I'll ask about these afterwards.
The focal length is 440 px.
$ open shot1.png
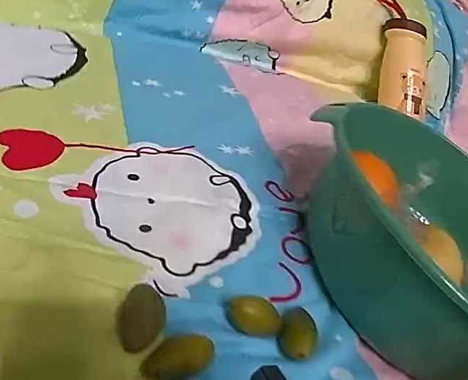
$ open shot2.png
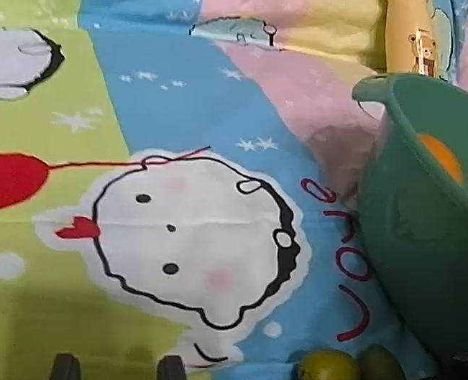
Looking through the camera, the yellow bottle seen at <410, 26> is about 49 centimeters away.
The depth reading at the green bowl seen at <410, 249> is 18 centimeters.
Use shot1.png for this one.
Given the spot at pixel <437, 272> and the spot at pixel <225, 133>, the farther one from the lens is the spot at pixel <225, 133>.
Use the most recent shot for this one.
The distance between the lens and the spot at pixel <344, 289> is 20 centimeters.
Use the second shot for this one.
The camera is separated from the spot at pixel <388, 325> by 19 centimeters.
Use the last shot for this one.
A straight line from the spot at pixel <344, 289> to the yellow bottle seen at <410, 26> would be 42 centimeters long.
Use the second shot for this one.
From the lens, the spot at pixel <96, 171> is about 20 centimeters away.
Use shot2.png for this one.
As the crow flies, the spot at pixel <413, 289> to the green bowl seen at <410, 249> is 2 centimeters.
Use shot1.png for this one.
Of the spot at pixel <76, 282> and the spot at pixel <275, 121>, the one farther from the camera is the spot at pixel <275, 121>.
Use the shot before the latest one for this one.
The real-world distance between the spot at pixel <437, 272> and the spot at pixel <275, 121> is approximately 24 centimeters.
